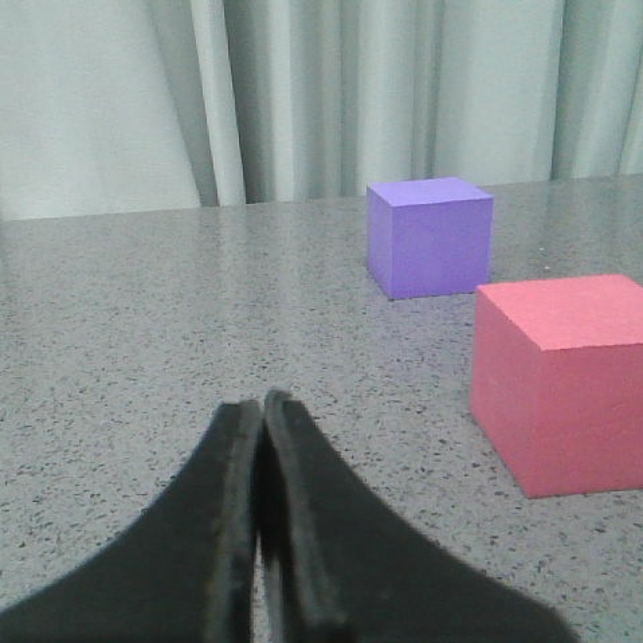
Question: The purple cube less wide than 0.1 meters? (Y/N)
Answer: Y.

